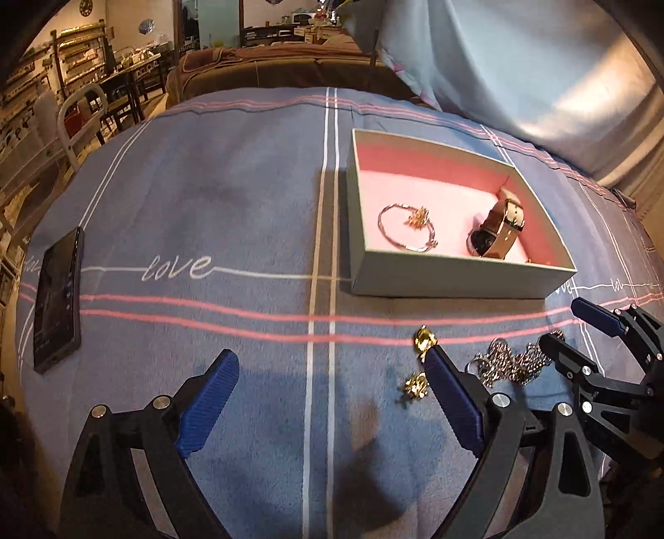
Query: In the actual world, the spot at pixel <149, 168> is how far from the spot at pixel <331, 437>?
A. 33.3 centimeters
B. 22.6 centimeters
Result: A.
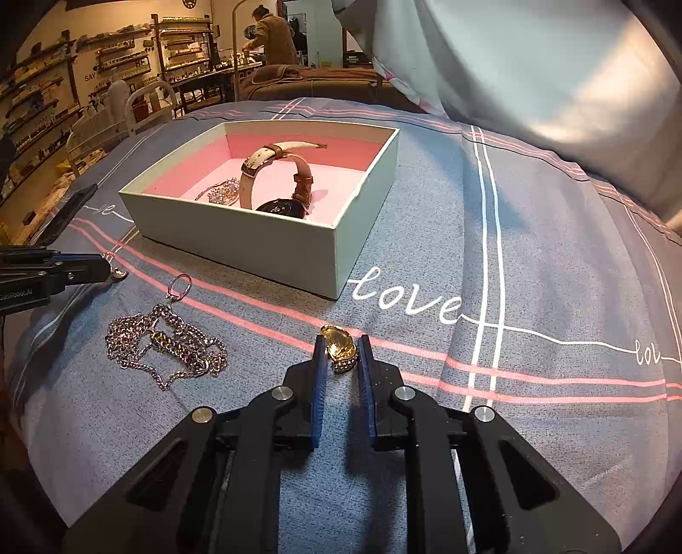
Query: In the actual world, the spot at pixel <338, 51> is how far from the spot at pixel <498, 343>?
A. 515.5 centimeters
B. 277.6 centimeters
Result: A.
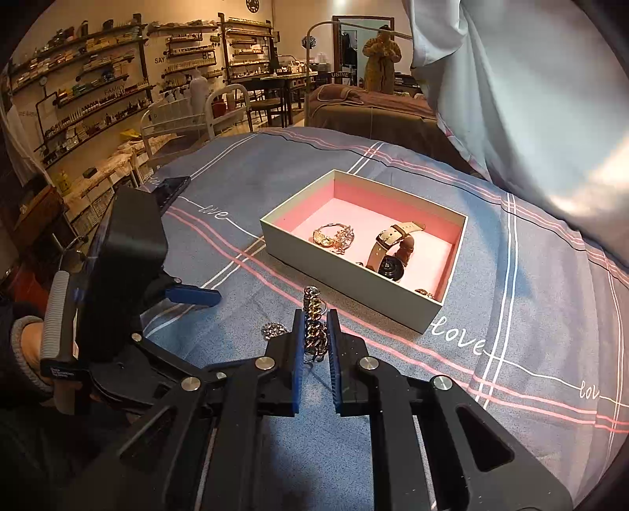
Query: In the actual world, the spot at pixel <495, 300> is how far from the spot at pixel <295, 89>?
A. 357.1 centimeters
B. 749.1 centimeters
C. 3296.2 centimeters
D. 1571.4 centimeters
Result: A.
